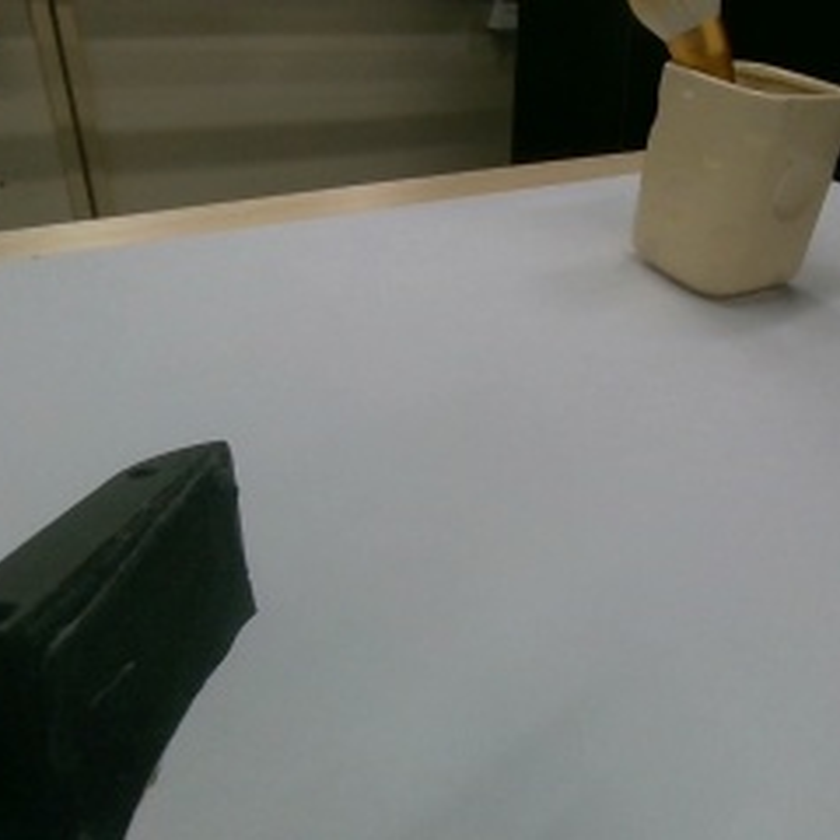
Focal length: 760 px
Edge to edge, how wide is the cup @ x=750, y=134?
Approximately 9.5 cm
